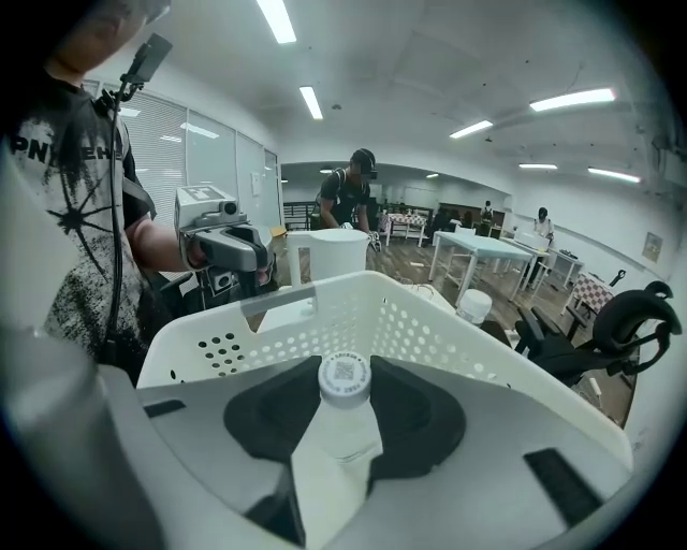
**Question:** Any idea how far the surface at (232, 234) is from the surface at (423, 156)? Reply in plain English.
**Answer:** I get 5.26 meters.

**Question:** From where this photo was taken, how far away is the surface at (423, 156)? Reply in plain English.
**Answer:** 3.63 meters or so.

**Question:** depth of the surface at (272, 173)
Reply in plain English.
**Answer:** It's roughly 3.55 meters from the lens.

